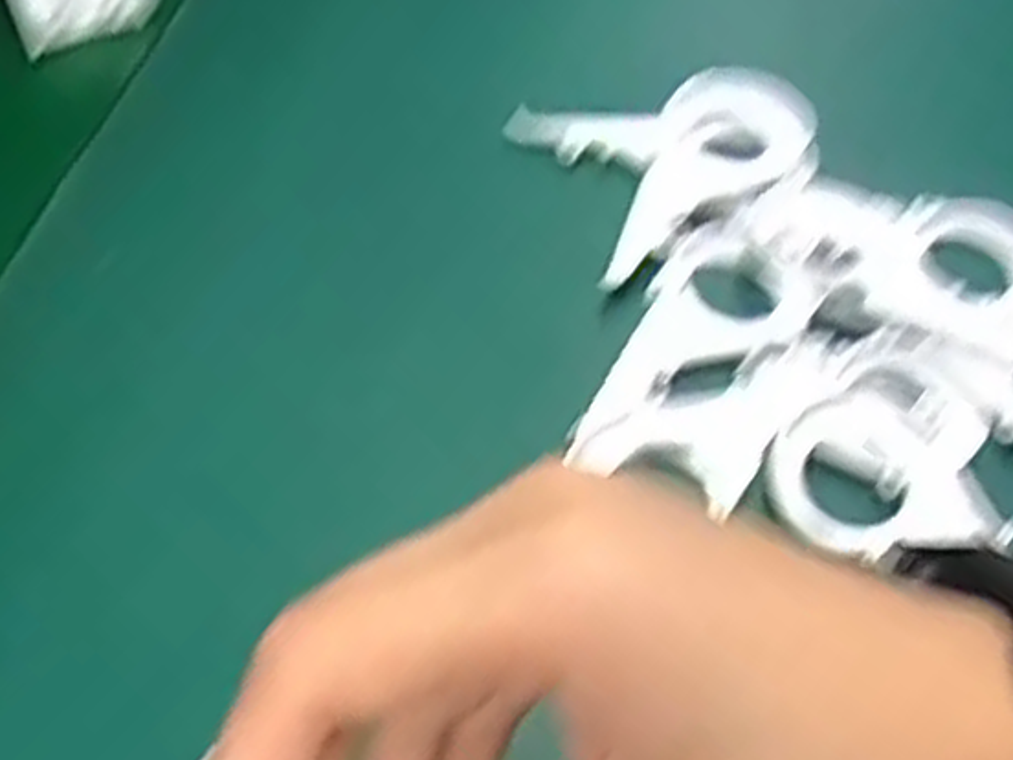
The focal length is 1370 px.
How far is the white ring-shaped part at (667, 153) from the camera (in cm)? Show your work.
Edges: (605, 271), (815, 134)
True span ≈ 8.1 cm
Apparent span = √((815 - 605)² + (271 - 134)²) = 251 px
Distance from the camera = focal length · true span / apparent span = 1370 · 8.1 / 251 = 44.2 cm
